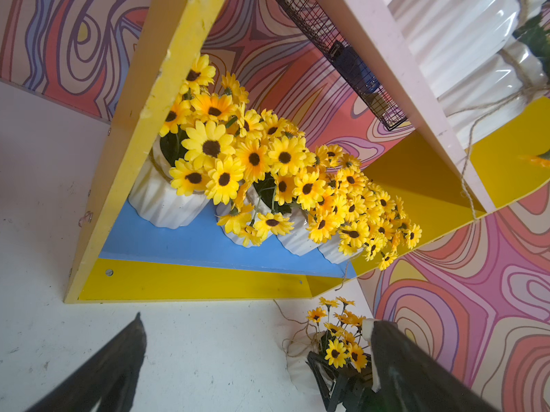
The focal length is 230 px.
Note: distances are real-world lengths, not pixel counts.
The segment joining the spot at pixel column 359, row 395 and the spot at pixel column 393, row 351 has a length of 34.6 cm.
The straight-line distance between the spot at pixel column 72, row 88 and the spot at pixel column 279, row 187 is 48.1 cm.
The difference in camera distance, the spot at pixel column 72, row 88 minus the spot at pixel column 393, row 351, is 33.6 cm.
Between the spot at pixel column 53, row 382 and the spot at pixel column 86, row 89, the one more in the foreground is the spot at pixel column 53, row 382.
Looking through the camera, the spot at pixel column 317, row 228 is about 25.5 cm away.
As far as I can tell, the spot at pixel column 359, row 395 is 34.9 cm from the camera.
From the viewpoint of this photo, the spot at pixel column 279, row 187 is 25.6 cm away.
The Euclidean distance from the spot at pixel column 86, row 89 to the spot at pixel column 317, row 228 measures 51.9 cm.
